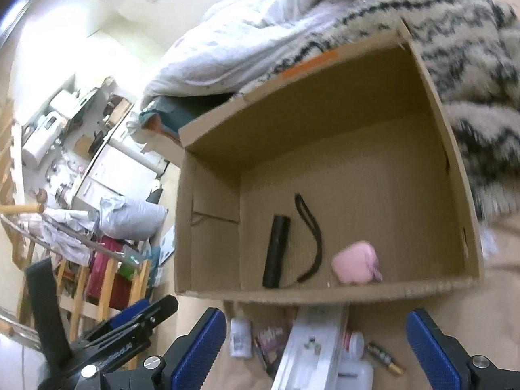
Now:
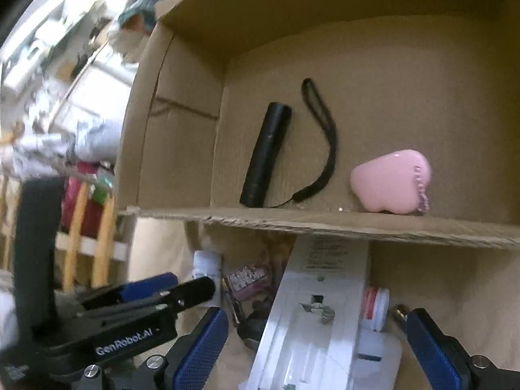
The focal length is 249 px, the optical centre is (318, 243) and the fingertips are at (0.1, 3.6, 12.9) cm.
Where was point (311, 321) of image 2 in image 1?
[310, 354]
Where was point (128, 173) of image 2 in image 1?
[182, 268]
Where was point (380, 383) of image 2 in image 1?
out of view
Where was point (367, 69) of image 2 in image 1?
[336, 181]
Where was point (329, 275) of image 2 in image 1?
[319, 325]
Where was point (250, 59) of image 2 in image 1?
[256, 174]
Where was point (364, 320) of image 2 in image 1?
[344, 351]
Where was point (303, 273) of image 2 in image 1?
[304, 326]
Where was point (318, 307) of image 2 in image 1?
[312, 344]
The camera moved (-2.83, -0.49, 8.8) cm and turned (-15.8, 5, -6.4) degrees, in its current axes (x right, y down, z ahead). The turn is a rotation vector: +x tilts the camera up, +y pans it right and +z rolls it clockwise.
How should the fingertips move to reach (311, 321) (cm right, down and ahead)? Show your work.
Match in image 1: (310, 354)
Lens distortion: too large to triangulate
Depth ~ 11.4 cm
Right of the camera = (x - centre x) * depth / focal length = (311 - 318) * 11.4 / 249 = -0.3 cm
Down from the camera = (y - centre y) * depth / focal length = (321 - 243) * 11.4 / 249 = 3.6 cm
Offset = (right, down, depth) - fingertips = (-0.3, 3.6, 11.4) - (0.1, 3.6, 12.9) = (-0.4, 0.0, -1.5) cm
Between the fingers? yes
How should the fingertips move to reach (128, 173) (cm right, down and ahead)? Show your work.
Match in image 1: (182, 268)
Lens distortion: too large to triangulate
Depth ~ 14.2 cm
Right of the camera ~ -14.4 cm
Down from the camera ~ -5.3 cm
Offset = (right, down, depth) - fingertips = (-14.4, -5.3, 14.2) - (0.1, 3.6, 12.9) = (-14.5, -8.9, 1.3) cm
Between the fingers? no
